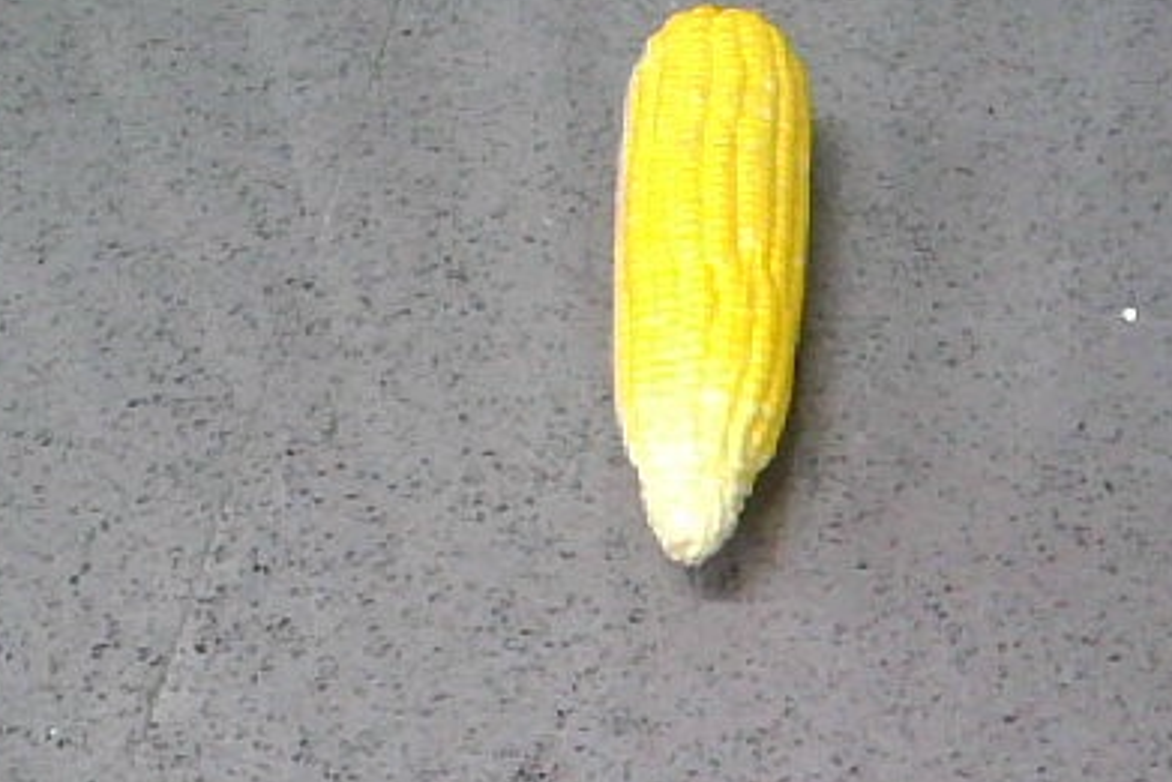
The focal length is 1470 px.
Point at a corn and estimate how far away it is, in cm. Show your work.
Location: (714, 169)
Edge pixels: (616, 281), (802, 291)
Apparent span = sqrt((802 - 616)^2 + (291 - 281)^2) = 186 px
Actual span ≈ 4.5 cm
Depth = focal length * actual span / apparent span = 1470 * 4.5 / 186 = 35.6 cm
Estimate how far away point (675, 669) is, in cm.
33.1
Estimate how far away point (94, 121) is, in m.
0.451
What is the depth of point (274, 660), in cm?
33.0
